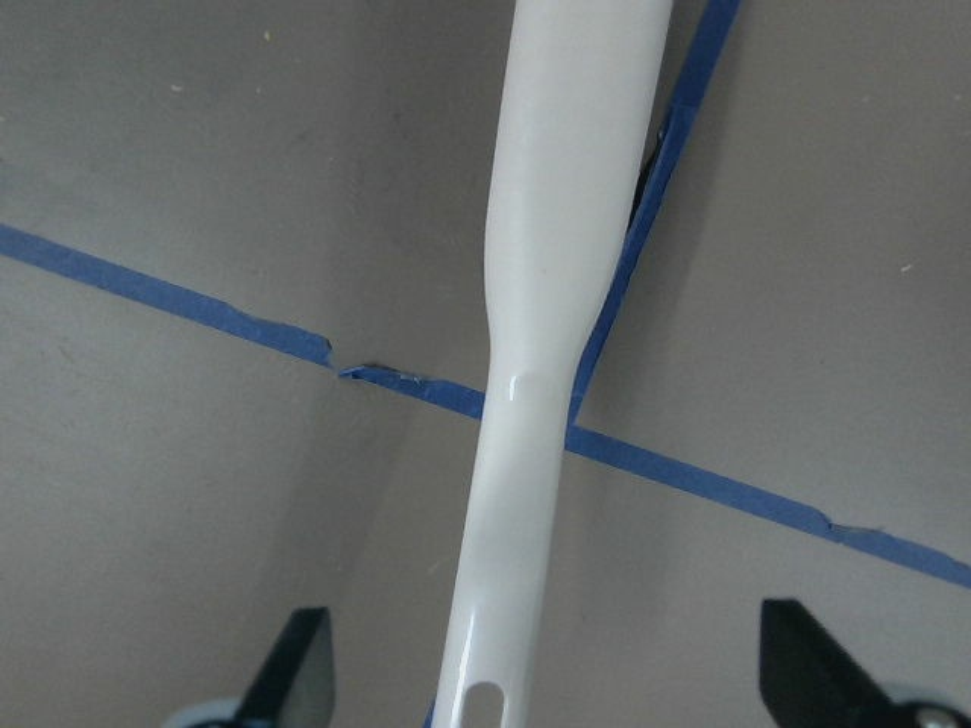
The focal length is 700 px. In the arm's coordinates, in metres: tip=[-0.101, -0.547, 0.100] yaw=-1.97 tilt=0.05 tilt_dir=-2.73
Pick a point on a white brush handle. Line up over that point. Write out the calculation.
White brush handle: at (584, 56)
Going straight down, the gripper lands at: (533, 582)
Error right in the picture ~ 0.015 m
Error up in the picture ~ 0.131 m
Picture right, in the arm's axes = (cos(yaw), sin(yaw)) = (cos(-1.97), sin(-1.97)) = (-0.389, -0.921)
Picture up, in the arm's axes = (-sin(yaw), cos(yaw)) = (0.921, -0.389)
Move = error right * picture right + error up * picture up = 0.015 * (-0.389, -0.921) + 0.131 * (0.921, -0.389) = (0.115, -0.065) m
Goal = tip + move = (-0.101, -0.547) + (0.115, -0.065) = (0.014, -0.612) m
Length of the move = sqrt(0.115**2 + (-0.065)**2) = 0.132 m
Lined up before the move (within 0.02 m)? 0.132 >= 0.02, so no
